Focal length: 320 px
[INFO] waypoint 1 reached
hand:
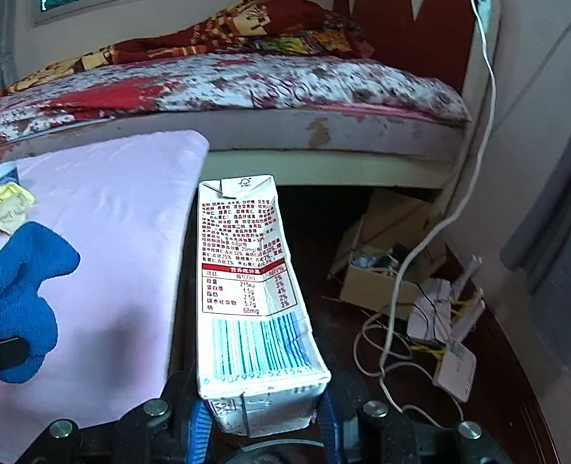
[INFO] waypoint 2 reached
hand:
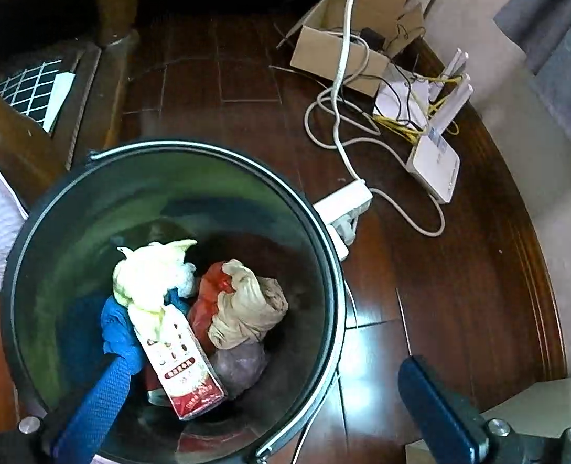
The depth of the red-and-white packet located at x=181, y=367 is twenty-seven centimetres.
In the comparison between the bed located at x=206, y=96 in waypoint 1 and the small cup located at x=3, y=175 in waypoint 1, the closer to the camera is the small cup.
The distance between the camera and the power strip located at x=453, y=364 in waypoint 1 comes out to sixty-five centimetres.
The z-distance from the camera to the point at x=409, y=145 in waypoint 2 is sixty-one centimetres.
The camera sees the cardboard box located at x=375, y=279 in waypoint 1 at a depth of seventy-eight centimetres.
